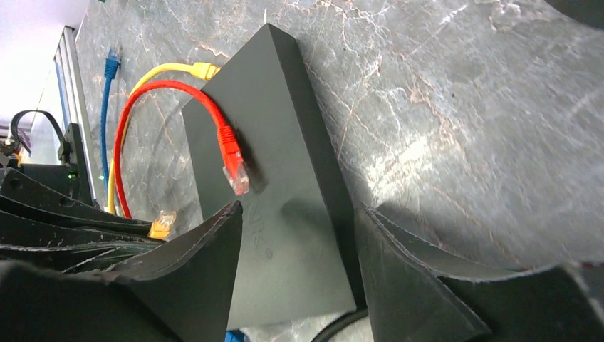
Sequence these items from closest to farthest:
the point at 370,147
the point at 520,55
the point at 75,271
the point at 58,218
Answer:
the point at 520,55 → the point at 370,147 → the point at 58,218 → the point at 75,271

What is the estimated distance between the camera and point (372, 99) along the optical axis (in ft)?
0.52

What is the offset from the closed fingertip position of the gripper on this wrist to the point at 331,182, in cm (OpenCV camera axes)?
(1.7, -1.2, 0.8)

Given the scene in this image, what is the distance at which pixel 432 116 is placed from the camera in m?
0.14

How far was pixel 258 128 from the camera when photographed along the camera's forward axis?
6.98 inches

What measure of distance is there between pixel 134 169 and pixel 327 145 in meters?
0.26

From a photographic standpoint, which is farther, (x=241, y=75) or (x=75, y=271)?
(x=75, y=271)

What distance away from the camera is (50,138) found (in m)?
0.57

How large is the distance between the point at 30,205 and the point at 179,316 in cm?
20.3

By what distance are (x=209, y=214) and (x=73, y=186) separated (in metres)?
0.34

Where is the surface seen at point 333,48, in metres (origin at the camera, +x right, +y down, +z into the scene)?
(0.019, -0.071, 0.176)

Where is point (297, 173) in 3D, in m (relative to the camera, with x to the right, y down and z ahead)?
(-0.002, 0.001, 0.157)

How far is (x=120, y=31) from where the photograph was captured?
0.39m

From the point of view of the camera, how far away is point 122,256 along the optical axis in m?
0.25

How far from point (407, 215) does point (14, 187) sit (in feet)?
0.80

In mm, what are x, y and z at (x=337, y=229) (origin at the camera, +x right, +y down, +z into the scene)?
(18, 27, 145)

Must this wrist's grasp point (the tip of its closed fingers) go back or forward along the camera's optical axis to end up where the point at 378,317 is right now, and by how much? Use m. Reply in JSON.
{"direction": "back", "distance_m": 0.048}

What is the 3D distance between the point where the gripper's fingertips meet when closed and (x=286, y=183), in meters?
0.02

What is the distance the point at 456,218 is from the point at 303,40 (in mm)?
135

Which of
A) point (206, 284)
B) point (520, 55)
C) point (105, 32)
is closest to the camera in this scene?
point (206, 284)

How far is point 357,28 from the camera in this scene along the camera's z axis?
16.7cm

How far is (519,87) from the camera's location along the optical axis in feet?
0.39

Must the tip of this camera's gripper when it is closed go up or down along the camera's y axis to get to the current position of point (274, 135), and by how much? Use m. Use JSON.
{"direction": "up", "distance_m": 0.037}

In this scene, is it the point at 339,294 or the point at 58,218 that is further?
the point at 58,218

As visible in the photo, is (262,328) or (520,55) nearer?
(520,55)

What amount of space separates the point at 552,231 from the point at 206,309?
123mm

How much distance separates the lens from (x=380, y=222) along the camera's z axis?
11.0 centimetres
